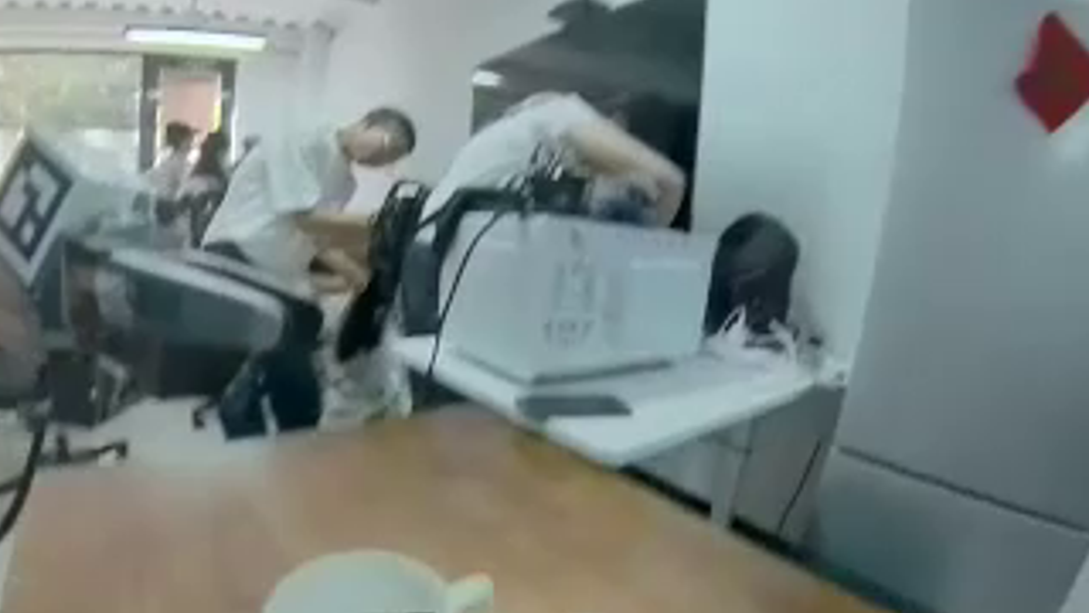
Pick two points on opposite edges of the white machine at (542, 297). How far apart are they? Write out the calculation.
Real span ≈ 50.7 cm
Endpoints: (442, 291), (704, 309)
Span in the image = √((704 - 442)² + (309 - 291)²) = 263 px
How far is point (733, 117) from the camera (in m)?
1.52
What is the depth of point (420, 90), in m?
3.29
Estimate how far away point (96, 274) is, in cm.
22.3
